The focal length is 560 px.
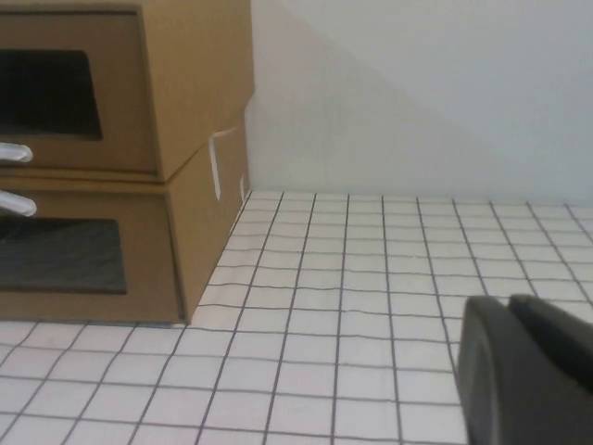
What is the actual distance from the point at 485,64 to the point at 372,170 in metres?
0.200

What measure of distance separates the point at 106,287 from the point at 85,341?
0.051m

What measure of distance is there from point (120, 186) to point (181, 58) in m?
0.128

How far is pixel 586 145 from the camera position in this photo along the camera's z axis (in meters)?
0.730

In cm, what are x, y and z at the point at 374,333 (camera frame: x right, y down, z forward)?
(7.8, 9.5, 50.8)

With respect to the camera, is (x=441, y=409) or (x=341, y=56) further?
(x=341, y=56)

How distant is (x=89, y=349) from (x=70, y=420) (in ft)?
0.289

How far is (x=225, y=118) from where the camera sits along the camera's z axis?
2.125 feet

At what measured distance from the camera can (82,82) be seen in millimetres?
446

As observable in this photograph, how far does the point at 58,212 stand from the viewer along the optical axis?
0.497m

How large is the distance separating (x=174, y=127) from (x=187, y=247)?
0.113 m

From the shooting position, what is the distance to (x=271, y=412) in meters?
0.425

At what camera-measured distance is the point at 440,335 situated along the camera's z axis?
50.2cm

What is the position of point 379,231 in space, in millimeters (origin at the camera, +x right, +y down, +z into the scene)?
(113, 3, 698)

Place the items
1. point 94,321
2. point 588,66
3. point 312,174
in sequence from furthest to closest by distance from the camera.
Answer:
point 312,174 → point 588,66 → point 94,321

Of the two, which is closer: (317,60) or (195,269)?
(195,269)

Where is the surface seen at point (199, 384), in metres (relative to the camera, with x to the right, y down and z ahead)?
(-0.073, 0.126, 0.457)

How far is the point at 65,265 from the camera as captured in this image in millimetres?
520

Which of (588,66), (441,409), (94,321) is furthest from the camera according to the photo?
(588,66)

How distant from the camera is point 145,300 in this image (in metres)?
0.525

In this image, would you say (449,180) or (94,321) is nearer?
(94,321)

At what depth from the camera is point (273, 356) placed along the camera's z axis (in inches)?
19.09

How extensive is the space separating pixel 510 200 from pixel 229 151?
1.291 feet
